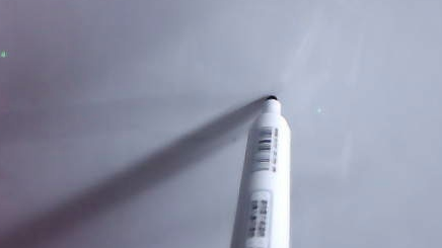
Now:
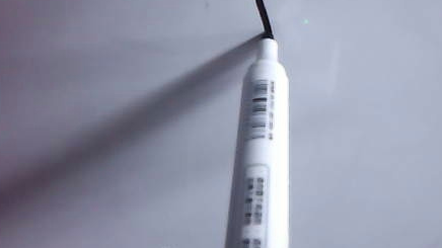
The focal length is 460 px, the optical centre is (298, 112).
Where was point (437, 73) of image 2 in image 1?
[429, 188]
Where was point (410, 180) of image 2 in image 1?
out of view
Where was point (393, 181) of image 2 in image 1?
out of view
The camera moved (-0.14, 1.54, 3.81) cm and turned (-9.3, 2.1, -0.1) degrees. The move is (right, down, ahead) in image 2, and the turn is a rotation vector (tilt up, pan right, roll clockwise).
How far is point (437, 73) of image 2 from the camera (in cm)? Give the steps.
Same point in image 1: (429, 188)
Lens distortion: small
With the camera's turn undone = (429, 188) rotated by (9.3, -2.1, 0.1) degrees = (409, 112)
Disparity in y = 112 - 73 = 39 px
Pixels from centre = 112 - 112 = 0 px
Depth = (focal length × move down - pixels from centre × move ahead) / disparity = (460 × 1.54 - 0 × 3.81) / 39 = (708.4 - 0) / 39 = 708.4 / 39 = 18.2 cm
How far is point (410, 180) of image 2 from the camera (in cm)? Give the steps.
Same point in image 1: out of view, so can't triangulate
Depth ≈ 21.5 cm
